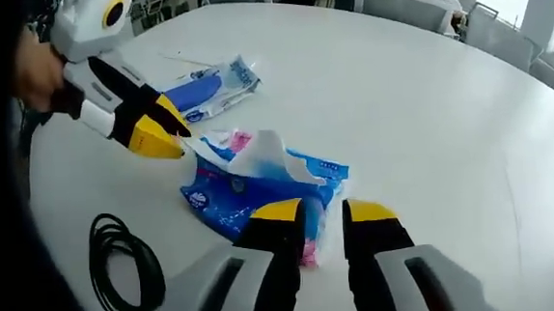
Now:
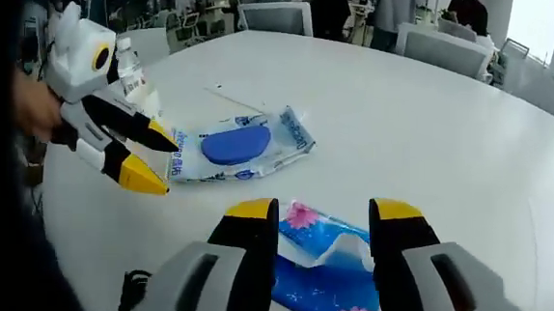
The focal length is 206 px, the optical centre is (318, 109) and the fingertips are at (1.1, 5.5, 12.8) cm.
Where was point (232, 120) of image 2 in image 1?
[187, 76]
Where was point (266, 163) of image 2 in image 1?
[214, 103]
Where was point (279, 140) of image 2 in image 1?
[228, 85]
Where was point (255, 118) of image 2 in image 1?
[208, 70]
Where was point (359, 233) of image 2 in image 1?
[306, 158]
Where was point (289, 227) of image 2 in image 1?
[230, 153]
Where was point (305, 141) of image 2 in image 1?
[250, 79]
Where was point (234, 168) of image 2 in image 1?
[185, 112]
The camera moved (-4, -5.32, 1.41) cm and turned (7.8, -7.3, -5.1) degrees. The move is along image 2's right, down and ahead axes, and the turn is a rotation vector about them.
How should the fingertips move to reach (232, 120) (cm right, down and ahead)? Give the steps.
Match in image 1: (187, 76)
Lens distortion: too large to triangulate
Depth ≈ 33.3 cm
Right of the camera ≈ -15.0 cm
Down from the camera ≈ 1.8 cm
Offset = (right, down, depth) − fingertips = (-15.0, 1.8, 33.3) − (1.1, 5.5, 12.8) = (-16.1, -3.7, 20.5) cm
Between the fingers? no
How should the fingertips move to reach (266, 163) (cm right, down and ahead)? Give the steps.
Match in image 1: (214, 103)
Lens distortion: too large to triangulate
Depth ≈ 25.5 cm
Right of the camera ≈ -6.7 cm
Down from the camera ≈ 7.0 cm
Offset = (right, down, depth) − fingertips = (-6.7, 7.0, 25.5) − (1.1, 5.5, 12.8) = (-7.8, 1.5, 12.7) cm
Between the fingers? no
